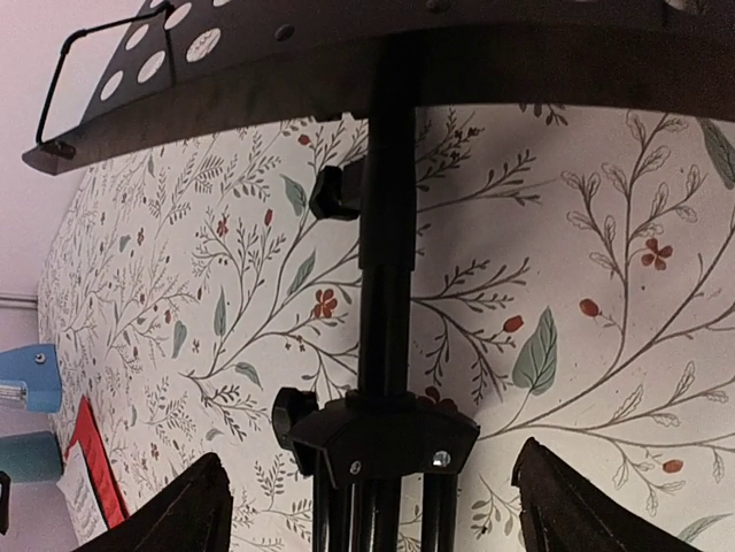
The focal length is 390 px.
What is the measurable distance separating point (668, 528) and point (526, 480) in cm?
8.5

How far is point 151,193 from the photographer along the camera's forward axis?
0.33 metres

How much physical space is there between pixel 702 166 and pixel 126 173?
48.8cm

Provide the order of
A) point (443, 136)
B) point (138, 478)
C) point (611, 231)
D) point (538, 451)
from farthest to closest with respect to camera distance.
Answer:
point (138, 478), point (443, 136), point (611, 231), point (538, 451)

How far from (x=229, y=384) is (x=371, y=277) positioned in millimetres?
149

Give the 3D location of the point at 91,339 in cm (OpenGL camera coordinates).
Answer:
(-34.9, -8.2, -40.2)

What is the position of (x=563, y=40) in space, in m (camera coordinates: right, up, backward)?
(0.044, 0.052, -0.070)

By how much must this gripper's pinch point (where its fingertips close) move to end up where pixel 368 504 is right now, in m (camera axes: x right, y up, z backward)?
(-0.002, -0.032, -0.034)

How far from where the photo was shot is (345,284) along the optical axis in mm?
191

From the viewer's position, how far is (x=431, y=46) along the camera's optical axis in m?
0.08

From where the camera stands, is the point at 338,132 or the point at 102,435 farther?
the point at 102,435

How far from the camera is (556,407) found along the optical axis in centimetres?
13.2

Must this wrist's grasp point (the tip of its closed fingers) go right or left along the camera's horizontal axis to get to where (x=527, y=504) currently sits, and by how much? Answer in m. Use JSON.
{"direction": "right", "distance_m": 0.042}

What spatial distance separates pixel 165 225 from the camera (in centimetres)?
30.1

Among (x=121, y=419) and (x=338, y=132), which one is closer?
(x=338, y=132)

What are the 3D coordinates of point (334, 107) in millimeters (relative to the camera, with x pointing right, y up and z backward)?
(-11, 53, -116)

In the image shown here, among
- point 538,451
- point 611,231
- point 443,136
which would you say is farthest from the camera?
point 443,136

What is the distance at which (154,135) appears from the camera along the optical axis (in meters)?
0.14

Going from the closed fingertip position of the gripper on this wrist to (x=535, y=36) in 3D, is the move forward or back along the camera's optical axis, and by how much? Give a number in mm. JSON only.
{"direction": "back", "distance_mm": 22}

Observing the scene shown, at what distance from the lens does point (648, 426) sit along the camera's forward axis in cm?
11.1

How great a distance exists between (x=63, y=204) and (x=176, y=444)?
1.719 ft

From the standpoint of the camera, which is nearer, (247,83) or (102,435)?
(247,83)

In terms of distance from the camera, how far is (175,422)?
27.3 centimetres

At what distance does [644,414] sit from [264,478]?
0.677 ft

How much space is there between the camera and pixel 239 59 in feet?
0.48

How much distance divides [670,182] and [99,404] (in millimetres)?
550

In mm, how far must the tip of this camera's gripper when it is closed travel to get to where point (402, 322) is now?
58
